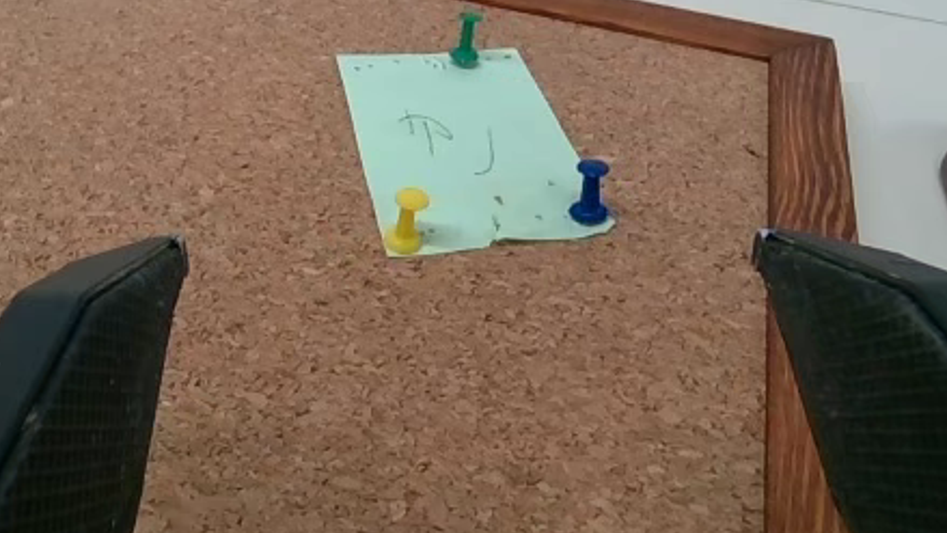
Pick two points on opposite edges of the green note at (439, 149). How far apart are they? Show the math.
Actual size ≈ 5.0 cm
Endpoints: (363, 159), (564, 135)
Apparent size = sqrt((564 - 363)^2 + (159 - 135)^2) = 202 px
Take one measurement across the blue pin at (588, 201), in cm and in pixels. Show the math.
Actual size ≈ 1.4 cm
Endpoints: (588, 158), (588, 225)
Apparent size = 225 - 158 = 67 px
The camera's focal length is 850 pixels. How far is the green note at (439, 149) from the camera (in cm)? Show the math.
Distance from the camera = focal length * actual size / apparent size = 850 * 5.0 / 202 = 21.0 cm
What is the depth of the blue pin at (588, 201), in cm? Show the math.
Distance from the camera = focal length * actual size / apparent size = 850 * 1.4 / 67 = 17.8 cm
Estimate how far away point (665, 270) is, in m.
0.174
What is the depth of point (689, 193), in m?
0.193
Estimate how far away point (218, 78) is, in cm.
21.9
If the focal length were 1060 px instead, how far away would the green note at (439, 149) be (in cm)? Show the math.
Distance from the camera = focal length * actual size / apparent size = 1060 * 5.0 / 202 = 26.2 cm
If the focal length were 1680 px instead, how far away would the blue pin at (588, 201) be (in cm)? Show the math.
Distance from the camera = focal length * actual size / apparent size = 1680 * 1.4 / 67 = 35.1 cm
